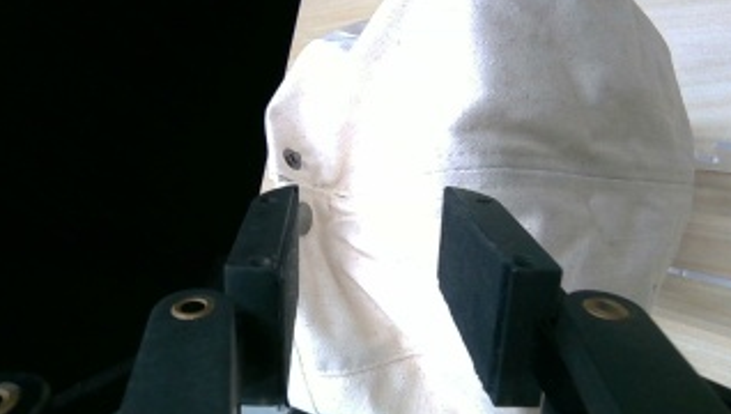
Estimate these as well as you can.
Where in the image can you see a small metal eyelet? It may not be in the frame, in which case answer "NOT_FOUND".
(293, 159)
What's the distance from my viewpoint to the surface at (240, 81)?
Approx. 115.1 centimeters.
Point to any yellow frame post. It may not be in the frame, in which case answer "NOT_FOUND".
NOT_FOUND
